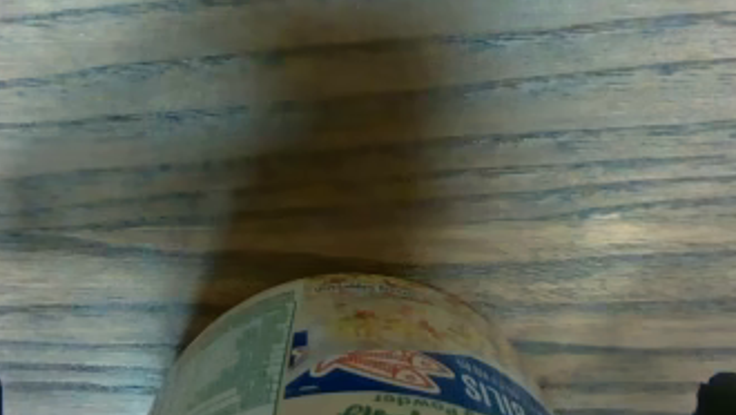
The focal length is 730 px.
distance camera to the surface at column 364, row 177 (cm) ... 12
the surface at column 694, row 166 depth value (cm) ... 12
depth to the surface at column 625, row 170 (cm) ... 12
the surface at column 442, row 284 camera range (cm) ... 12
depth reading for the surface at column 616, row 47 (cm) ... 11
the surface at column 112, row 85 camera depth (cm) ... 11
